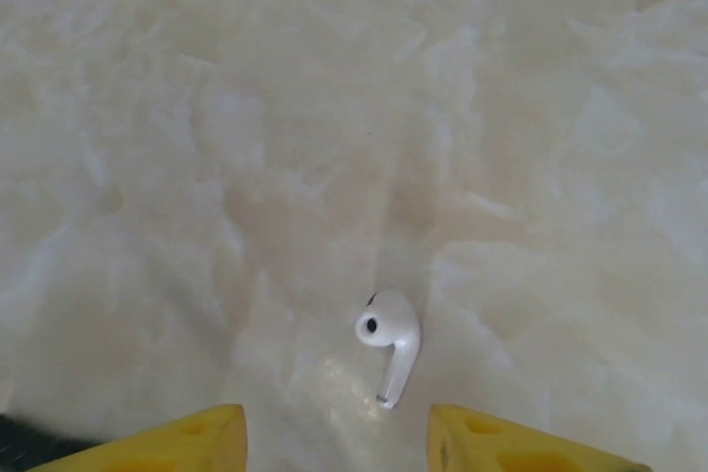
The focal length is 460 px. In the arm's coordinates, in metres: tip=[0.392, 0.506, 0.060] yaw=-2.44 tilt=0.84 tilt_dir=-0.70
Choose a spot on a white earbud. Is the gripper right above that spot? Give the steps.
White earbud: at (387, 324)
Where the gripper would land: (364, 429)
Offset right in the picture ≈ 0.010 m
Offset up in the picture ≈ 0.027 m
Picture right, in the arm's axes = (cos(yaw), sin(yaw)) = (cos(-2.44), sin(-2.44)) = (-0.764, -0.645)
Picture up, in the arm's axes = (-sin(yaw), cos(yaw)) = (0.645, -0.764)
Move = offset right × picture right + offset up × picture up = 0.010 × (-0.764, -0.645) + 0.027 × (0.645, -0.764) = (0.010, -0.027) m
New position = tip + move = (0.392, 0.506) + (0.010, -0.027) = (0.402, 0.479) m
Length of the move = √(0.010² + (-0.027)²) = 0.029 m
Lined up (within 0.02 m)? 0.029 ≥ 0.02, so no
